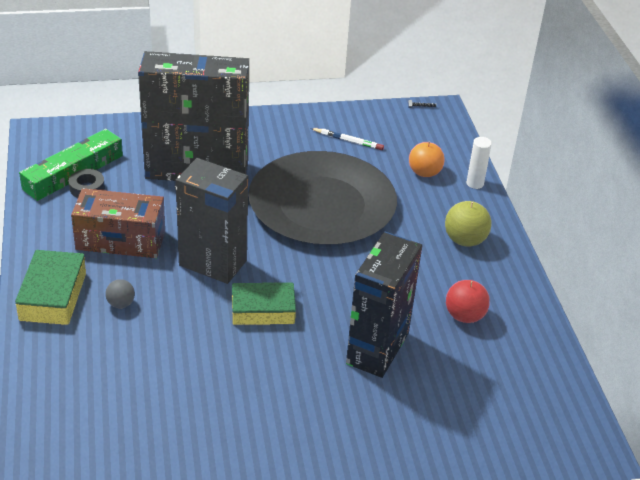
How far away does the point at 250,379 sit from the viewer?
4.997 ft

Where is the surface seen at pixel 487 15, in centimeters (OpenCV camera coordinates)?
(64.9, -86.9, 421.9)

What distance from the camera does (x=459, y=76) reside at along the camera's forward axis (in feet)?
12.714

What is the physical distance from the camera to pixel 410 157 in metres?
1.878

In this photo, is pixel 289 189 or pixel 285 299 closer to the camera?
pixel 285 299

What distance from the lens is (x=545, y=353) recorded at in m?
1.592

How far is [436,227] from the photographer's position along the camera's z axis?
1.795 meters

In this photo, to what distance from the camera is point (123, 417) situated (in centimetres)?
146.0

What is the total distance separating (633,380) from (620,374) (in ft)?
0.156

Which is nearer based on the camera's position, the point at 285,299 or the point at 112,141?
the point at 285,299

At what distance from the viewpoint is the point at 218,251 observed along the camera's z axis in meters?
1.630

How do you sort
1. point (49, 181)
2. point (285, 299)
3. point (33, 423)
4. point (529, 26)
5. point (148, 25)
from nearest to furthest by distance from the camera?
point (33, 423)
point (285, 299)
point (49, 181)
point (148, 25)
point (529, 26)

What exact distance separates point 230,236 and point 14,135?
54.3 cm

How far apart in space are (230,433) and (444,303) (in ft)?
1.335

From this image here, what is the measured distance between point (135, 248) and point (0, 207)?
164.4cm

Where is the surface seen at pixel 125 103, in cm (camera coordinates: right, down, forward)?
(-64.9, -45.5, 363.5)

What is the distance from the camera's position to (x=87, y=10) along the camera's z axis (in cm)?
354.5
